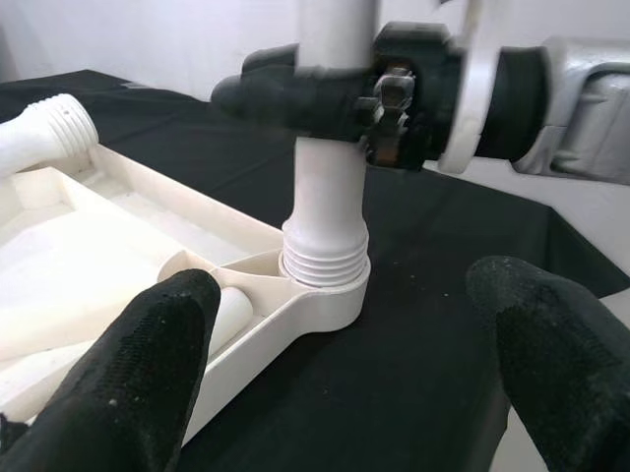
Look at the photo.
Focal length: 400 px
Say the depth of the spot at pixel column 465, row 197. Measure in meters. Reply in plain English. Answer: The spot at pixel column 465, row 197 has a depth from the camera of 0.421 m.
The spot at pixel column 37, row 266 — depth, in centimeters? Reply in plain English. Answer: The distance between the lens and the spot at pixel column 37, row 266 is 29.7 cm.
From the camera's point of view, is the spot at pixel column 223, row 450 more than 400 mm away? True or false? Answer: false
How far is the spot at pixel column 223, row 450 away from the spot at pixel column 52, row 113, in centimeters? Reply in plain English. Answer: distance from the spot at pixel column 223, row 450 to the spot at pixel column 52, row 113 is roughly 35.9 cm
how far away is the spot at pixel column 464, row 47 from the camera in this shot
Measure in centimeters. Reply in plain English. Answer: The estimated depth of the spot at pixel column 464, row 47 from the camera is 15.2 cm.
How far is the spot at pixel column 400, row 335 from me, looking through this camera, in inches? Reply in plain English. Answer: In camera coordinates, the spot at pixel column 400, row 335 has a depth of 10.5 in.
